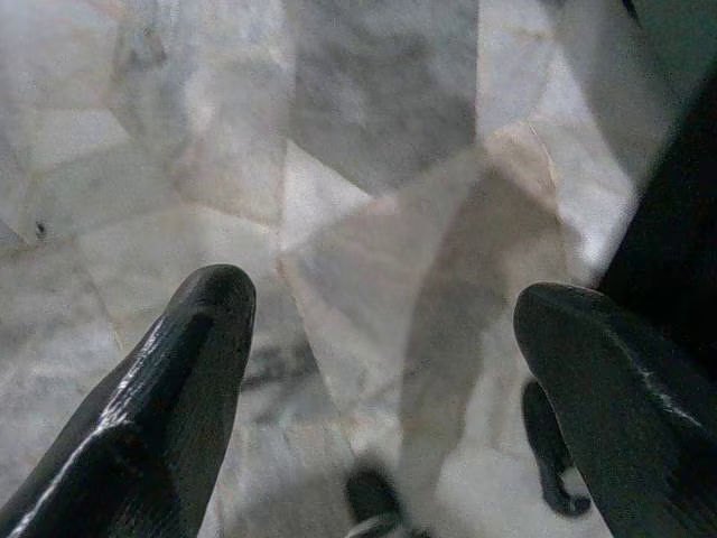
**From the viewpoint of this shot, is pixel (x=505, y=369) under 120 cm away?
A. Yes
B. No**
A

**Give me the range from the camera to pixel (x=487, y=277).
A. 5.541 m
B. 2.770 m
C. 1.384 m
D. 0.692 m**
D

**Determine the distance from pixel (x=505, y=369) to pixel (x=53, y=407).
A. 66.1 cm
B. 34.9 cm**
A

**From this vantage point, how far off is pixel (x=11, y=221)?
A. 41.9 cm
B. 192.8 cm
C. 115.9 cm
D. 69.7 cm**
D

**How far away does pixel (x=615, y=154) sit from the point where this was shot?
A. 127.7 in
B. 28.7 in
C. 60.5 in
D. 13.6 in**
B

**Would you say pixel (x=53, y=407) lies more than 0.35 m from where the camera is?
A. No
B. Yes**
B

